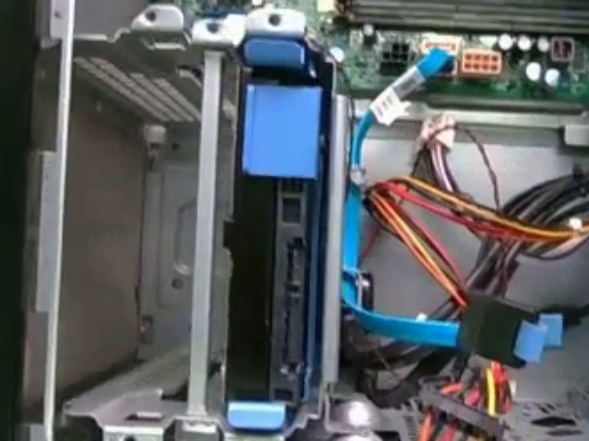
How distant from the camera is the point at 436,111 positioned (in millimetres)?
355

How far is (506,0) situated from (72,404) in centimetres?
26.7

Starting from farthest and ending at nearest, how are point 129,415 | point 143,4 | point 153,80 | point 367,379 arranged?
point 143,4
point 367,379
point 153,80
point 129,415

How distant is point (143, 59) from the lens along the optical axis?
24.0 cm

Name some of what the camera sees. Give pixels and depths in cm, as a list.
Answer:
- disk (276, 260): 21.2 cm

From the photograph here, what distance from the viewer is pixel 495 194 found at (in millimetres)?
354

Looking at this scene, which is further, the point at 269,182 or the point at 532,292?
the point at 532,292

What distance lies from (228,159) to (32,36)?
2.48 inches

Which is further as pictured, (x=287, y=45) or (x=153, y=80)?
(x=153, y=80)

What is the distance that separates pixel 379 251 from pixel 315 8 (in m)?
0.126

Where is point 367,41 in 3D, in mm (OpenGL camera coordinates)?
(37, 88, -349)

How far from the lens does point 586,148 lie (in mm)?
350

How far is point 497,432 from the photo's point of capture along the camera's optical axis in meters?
0.182

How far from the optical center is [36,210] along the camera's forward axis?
0.664ft

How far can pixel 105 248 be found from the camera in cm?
31.2

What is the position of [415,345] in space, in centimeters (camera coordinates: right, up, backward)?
(5.1, -5.2, -28.9)

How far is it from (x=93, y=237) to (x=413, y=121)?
165mm

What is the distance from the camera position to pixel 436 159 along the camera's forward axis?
0.335 meters
